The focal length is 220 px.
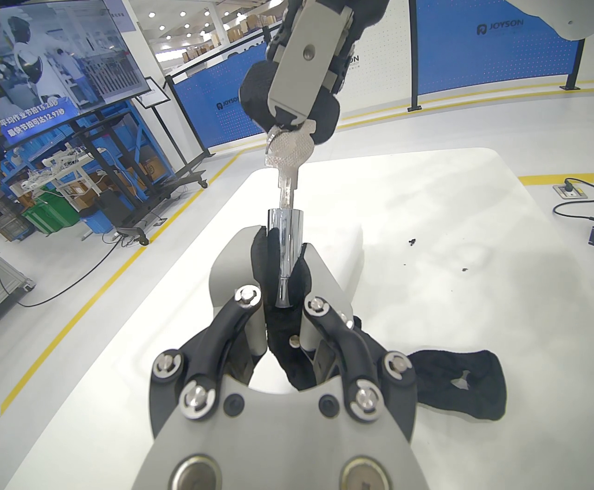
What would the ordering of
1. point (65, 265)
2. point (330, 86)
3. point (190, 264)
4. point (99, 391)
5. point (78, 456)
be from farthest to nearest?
point (65, 265), point (190, 264), point (99, 391), point (78, 456), point (330, 86)

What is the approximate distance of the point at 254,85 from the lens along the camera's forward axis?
110 mm

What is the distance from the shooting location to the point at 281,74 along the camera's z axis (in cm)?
9.7

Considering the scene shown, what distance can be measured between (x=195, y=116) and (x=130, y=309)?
3.023 m

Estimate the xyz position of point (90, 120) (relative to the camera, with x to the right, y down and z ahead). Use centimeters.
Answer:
(-171.0, -113.4, 182.9)

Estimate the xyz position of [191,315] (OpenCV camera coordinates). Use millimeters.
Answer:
(-119, 86, 283)

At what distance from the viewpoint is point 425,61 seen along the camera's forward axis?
2.090 m

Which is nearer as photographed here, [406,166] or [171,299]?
[171,299]

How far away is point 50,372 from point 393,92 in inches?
147.26

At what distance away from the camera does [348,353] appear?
0.070m

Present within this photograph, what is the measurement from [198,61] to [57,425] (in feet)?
12.157

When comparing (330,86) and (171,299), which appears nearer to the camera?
(330,86)

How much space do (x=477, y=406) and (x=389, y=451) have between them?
18.5 cm

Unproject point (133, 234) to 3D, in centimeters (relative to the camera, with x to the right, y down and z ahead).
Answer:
(-133.9, -13.1, 194.2)

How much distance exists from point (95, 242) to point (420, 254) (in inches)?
119.01

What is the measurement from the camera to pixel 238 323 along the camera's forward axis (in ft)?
0.259

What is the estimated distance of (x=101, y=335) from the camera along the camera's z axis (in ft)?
3.985

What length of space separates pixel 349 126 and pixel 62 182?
10.904 feet

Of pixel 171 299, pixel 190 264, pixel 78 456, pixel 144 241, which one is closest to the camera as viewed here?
pixel 78 456

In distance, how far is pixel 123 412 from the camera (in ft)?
0.784

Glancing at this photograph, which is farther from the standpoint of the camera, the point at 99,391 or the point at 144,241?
the point at 144,241

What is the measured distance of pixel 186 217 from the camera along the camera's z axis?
81.90 inches

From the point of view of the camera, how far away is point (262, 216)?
478 mm
